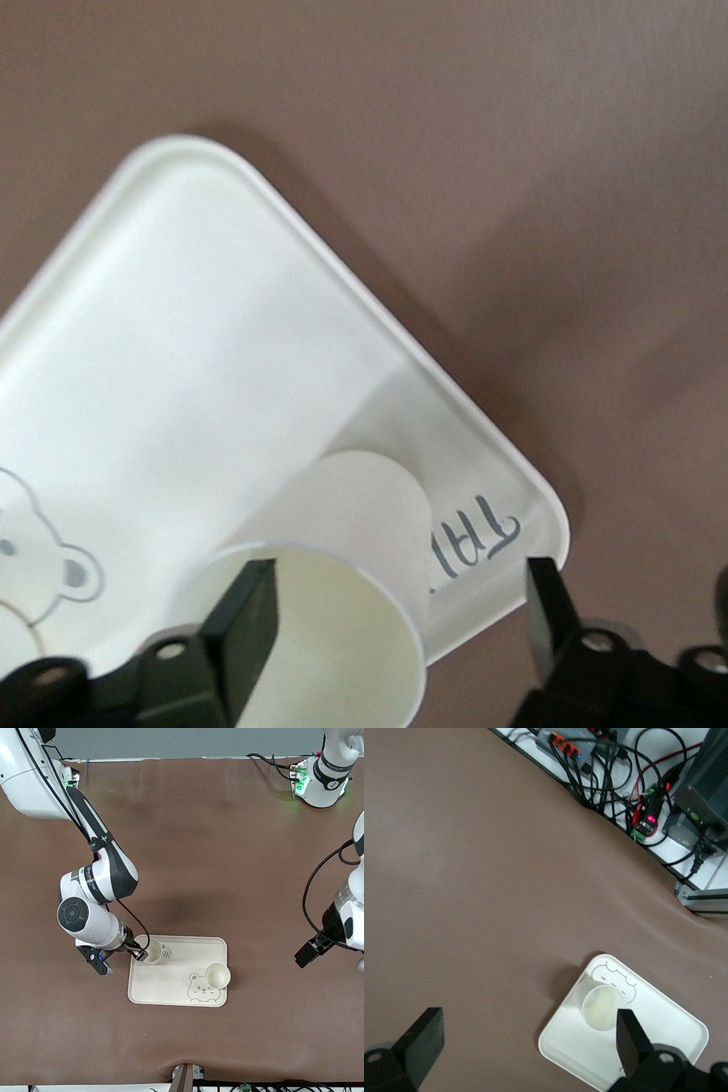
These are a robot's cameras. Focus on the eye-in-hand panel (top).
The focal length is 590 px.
1. From the tips of the fingers, how far is it to the printed lettering at pixel (475, 541)? (Unit: centimetres)
Approximately 8 cm.
